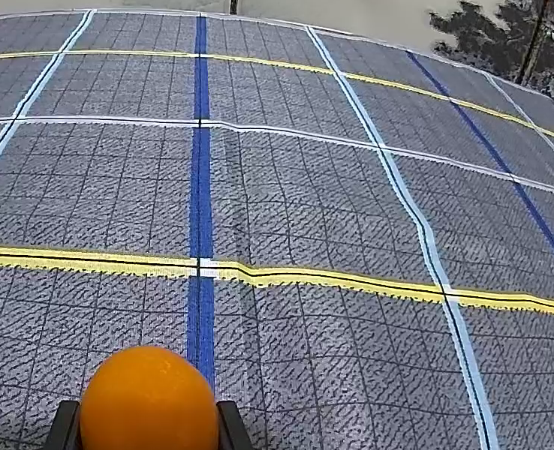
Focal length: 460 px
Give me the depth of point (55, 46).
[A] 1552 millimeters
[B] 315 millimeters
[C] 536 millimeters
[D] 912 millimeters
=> B
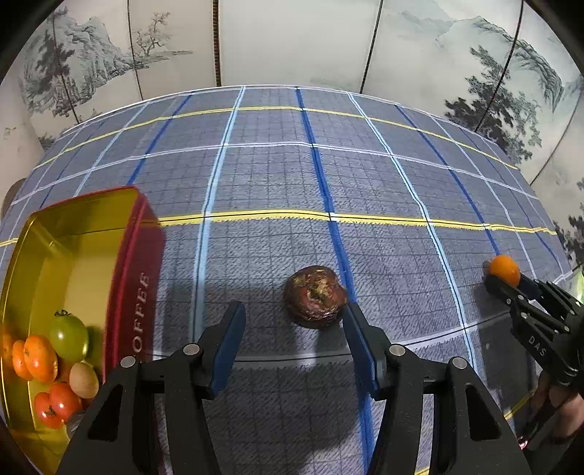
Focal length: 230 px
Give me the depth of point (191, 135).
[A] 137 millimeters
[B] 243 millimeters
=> B
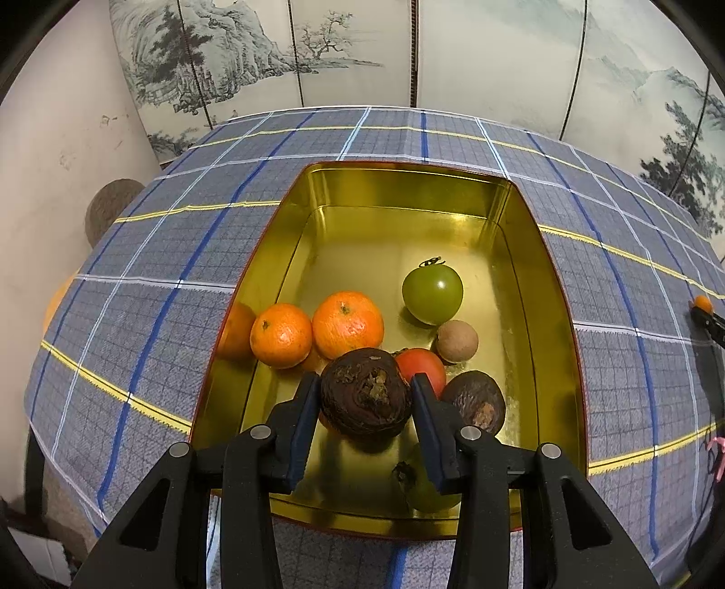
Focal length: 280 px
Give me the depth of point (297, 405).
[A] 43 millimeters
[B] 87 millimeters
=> B
